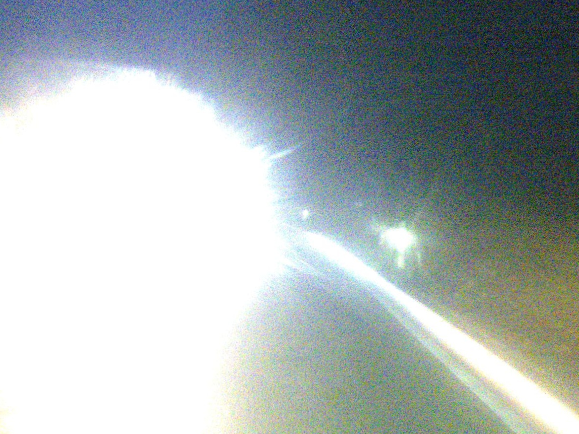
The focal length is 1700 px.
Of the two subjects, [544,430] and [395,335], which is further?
[395,335]

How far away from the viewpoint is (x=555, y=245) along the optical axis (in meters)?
26.5

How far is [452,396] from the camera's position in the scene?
43.9 feet

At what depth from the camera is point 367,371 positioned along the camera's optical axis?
14715mm

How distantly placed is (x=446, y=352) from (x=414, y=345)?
3.27 ft

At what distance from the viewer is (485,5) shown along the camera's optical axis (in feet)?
154

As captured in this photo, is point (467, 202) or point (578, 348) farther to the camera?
point (467, 202)

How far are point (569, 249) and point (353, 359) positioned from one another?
9.33 meters

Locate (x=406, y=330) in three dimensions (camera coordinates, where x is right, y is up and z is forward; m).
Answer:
(1.33, -1.29, 19.47)

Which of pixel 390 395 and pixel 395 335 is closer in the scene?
pixel 390 395

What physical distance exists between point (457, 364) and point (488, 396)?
249cm

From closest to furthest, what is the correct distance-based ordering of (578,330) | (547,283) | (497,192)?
(578,330)
(547,283)
(497,192)

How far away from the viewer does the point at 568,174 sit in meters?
36.9

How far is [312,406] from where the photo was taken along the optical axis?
1242 centimetres

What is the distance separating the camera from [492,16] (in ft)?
156

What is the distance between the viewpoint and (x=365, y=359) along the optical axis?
15.7 m

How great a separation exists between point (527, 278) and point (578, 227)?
279cm

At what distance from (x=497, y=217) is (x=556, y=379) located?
22695mm

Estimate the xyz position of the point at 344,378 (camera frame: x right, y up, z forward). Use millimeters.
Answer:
(460, -1335, 14160)

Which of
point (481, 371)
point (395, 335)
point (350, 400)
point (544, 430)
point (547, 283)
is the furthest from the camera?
point (547, 283)

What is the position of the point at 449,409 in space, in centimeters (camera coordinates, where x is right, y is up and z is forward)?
(114, -136, 1210)

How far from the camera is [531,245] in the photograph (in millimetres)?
28261

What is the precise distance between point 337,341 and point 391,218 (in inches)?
629
